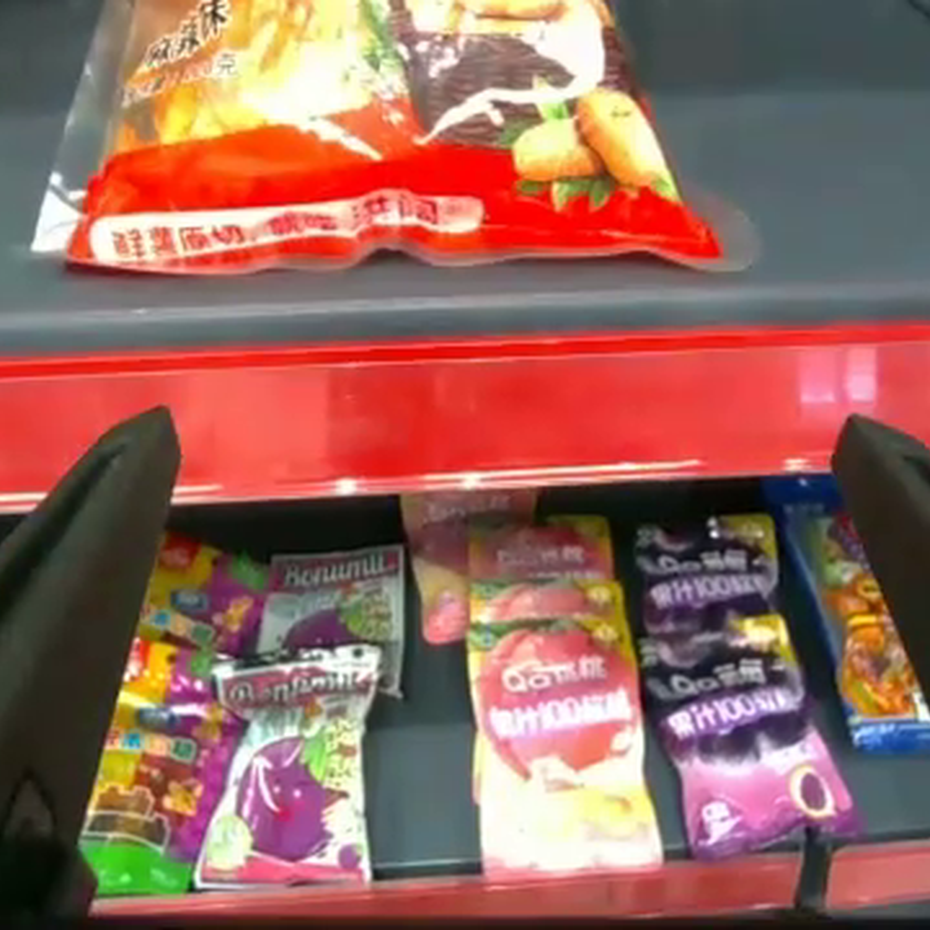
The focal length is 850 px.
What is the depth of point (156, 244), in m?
0.227
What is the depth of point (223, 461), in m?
0.221
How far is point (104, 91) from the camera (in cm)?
24.0
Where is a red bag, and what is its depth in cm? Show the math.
Pixel: (396, 130)
Opposite edges: (65, 138), (657, 138)
Apparent size = 657 - 65 = 592 px
Physical size ≈ 16.4 cm
Depth = focal length × physical size / apparent size = 850 × 16.4 / 592 = 23.5 cm
